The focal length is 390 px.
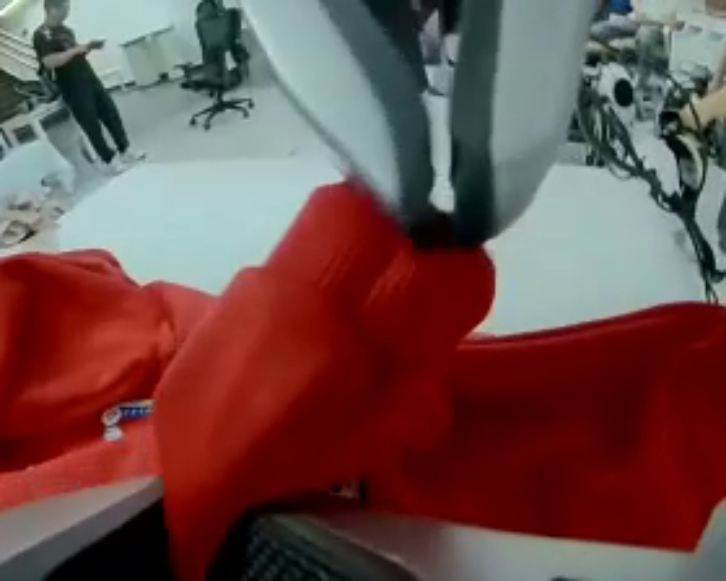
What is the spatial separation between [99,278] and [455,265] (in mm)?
199

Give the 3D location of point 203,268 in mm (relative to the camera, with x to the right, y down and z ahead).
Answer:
(-122, -17, 289)

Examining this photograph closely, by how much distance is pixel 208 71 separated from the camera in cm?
303.9

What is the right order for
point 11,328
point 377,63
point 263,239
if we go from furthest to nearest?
point 263,239, point 11,328, point 377,63

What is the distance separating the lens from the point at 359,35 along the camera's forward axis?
0.257ft

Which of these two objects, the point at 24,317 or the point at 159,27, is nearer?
the point at 24,317

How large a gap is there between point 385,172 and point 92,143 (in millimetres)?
3464

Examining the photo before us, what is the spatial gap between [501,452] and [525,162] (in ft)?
0.420

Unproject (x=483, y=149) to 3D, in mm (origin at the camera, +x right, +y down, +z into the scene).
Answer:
(28, -30, 89)

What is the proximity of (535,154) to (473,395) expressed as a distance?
11.4 centimetres

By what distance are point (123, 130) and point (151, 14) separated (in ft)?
10.149

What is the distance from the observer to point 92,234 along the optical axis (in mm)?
342

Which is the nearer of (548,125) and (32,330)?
(548,125)

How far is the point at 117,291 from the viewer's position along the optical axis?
0.198m

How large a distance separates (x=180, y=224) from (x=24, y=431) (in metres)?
0.248

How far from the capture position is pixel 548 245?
297 millimetres

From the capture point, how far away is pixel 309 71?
75mm

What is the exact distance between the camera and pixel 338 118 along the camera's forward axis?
0.076 meters

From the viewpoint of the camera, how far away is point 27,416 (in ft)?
0.479

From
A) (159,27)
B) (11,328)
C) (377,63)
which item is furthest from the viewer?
(159,27)

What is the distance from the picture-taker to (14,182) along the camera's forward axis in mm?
1410

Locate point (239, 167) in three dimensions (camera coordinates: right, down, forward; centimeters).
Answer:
(-13.9, -14.9, 44.1)

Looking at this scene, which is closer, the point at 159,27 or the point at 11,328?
the point at 11,328
